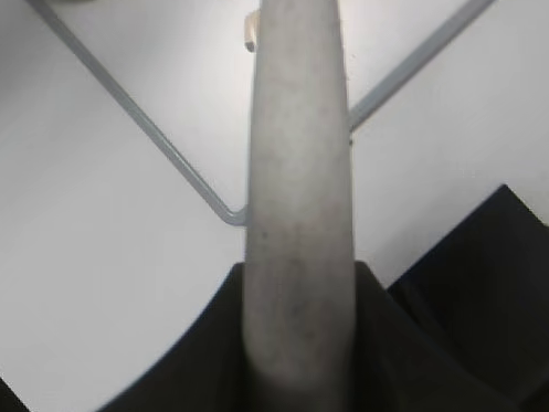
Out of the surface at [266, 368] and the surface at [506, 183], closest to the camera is the surface at [266, 368].
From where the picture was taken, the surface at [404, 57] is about 302 millimeters away.
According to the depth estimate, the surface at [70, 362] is 363 millimeters from the camera.
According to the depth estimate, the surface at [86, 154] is 347 millimeters from the camera.
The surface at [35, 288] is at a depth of 362 millimeters.
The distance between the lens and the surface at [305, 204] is 79 millimeters.
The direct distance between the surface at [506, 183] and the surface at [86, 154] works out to 254 millimeters.
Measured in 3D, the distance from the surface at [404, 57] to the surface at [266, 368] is 256 millimeters.
